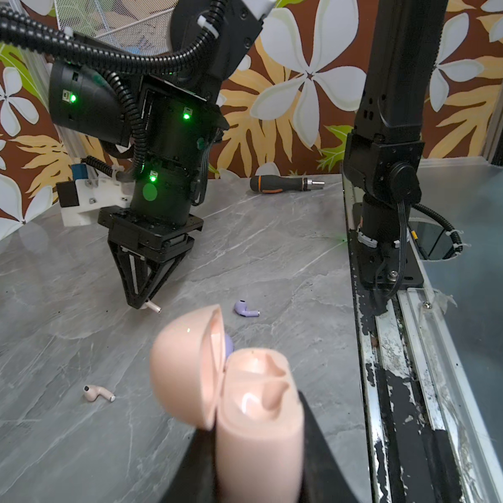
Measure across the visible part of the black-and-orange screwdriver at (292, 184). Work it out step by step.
True size ≈ 15.4 cm
Edge pixels: (250, 184), (324, 184)
Apparent size = 324 − 250 = 74 px
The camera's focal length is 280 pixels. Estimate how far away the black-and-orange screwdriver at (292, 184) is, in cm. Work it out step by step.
Depth = focal length × true size ÷ apparent size = 280 × 15.4 ÷ 74 = 58.3 cm
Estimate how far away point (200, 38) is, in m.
0.21
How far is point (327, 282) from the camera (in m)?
0.38
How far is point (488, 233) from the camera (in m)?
0.41
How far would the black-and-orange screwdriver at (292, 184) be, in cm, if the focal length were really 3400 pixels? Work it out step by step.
Depth = focal length × true size ÷ apparent size = 3400 × 15.4 ÷ 74 = 707.6 cm
